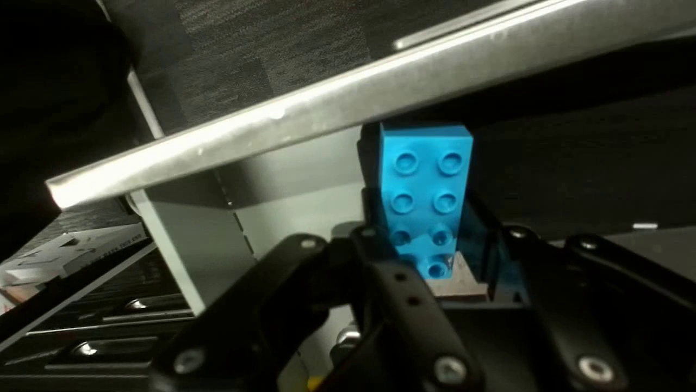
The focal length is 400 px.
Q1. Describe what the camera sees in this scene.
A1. A black gripper is holding a bright blue toy brick with round studs next to a long metal edge. Behind it is a pale, open drawer or box-like compartment, and the surroundings are mostly dark. Some white items and dark fittings can be seen toward the lower left.

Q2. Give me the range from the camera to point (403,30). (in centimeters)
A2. 99.9

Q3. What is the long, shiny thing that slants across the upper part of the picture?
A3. It is a silvery metal bar or edge.

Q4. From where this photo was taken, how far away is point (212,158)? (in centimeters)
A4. 16.8

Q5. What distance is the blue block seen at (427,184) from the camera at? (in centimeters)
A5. 15.1

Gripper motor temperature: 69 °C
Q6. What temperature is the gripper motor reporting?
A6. The gripper motor is reporting 69 °C.

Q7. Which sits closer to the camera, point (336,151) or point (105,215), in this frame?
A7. point (336,151)

